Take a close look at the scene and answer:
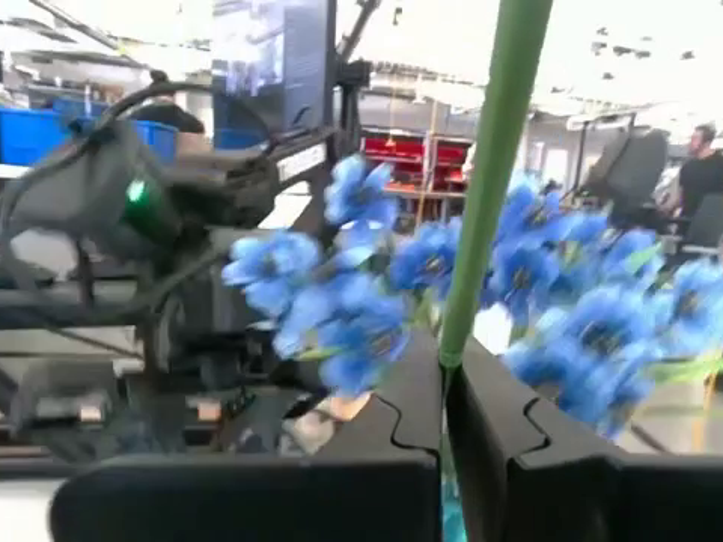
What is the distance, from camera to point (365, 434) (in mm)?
62

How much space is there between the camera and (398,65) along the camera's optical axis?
455.8 cm

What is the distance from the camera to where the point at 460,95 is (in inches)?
182.58

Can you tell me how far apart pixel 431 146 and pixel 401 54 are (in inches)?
35.08

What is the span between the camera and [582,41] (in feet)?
15.144

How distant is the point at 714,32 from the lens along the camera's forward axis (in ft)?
13.202

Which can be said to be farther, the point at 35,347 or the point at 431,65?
the point at 431,65

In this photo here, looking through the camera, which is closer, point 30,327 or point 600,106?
point 30,327

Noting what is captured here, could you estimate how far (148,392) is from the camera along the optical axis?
27.6cm

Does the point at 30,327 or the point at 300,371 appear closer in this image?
the point at 300,371

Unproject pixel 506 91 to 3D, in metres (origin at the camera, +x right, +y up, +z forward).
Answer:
(0.019, 0.023, 0.061)

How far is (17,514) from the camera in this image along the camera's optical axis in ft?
1.293

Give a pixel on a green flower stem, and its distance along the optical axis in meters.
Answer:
(488, 181), 0.068 meters

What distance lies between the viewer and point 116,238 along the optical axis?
28.7 cm

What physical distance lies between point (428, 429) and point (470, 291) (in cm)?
2.7

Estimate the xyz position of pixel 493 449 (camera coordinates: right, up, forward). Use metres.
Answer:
(0.018, -0.025, 0.066)

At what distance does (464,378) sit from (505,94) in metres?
0.046

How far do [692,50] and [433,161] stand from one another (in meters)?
2.545
